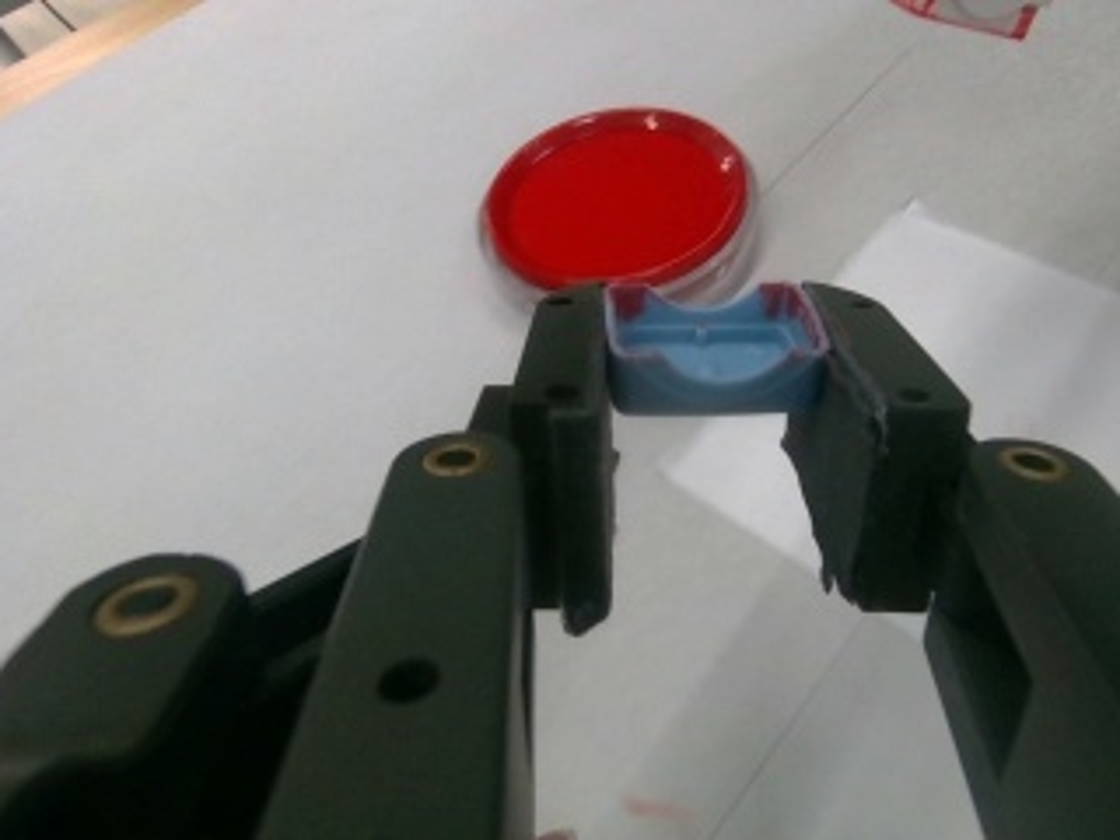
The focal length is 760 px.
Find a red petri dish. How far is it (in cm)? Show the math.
Pixel: (617, 201)
Edges: (488, 199), (747, 199)
Size in the image = 747 - 488 = 259 px
Real size ≈ 7.4 cm
Distance = focal length * real size / size in the image = 760 * 7.4 / 259 = 21.7 cm
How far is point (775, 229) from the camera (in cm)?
21.8
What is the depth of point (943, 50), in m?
0.255
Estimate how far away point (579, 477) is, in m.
0.081
